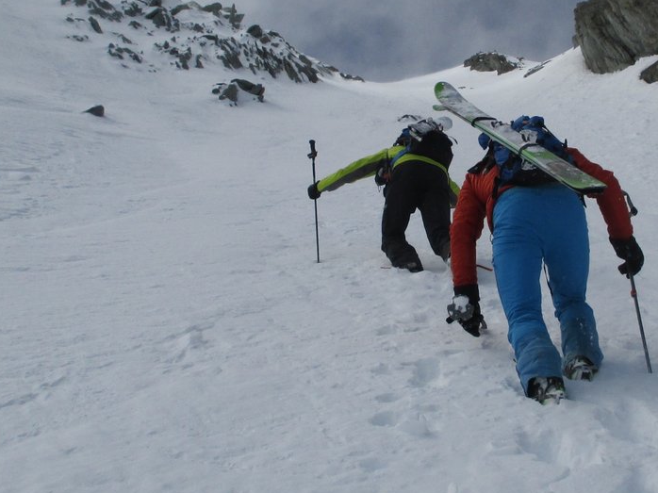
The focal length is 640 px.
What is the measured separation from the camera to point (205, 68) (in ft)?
135

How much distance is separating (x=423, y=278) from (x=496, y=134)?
2191 millimetres

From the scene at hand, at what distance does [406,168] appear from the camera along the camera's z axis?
7386mm

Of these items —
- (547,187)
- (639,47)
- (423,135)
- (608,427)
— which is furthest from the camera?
(639,47)

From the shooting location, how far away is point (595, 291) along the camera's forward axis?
234 inches

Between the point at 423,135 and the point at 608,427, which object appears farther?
the point at 423,135

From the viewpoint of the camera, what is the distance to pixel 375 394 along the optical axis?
158 inches

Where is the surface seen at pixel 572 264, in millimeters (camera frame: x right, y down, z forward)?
(1708, 127, 4278)

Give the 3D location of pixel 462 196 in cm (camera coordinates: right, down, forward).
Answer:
(108, -40, 502)

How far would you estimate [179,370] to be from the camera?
435 centimetres

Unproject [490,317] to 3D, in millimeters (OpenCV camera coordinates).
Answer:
(1415, 608, 5429)

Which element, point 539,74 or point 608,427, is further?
point 539,74

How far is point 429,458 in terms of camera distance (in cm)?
321

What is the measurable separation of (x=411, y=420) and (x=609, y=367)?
158 centimetres

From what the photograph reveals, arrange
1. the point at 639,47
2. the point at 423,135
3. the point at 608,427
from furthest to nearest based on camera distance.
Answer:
1. the point at 639,47
2. the point at 423,135
3. the point at 608,427

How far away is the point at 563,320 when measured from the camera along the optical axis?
13.9 feet

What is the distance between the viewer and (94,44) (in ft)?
123

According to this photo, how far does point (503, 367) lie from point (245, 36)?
5571cm

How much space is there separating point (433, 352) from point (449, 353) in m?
0.12

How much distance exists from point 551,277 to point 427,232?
119 inches

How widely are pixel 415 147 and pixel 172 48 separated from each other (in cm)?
3692

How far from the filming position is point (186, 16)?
188 ft

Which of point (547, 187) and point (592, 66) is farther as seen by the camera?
point (592, 66)
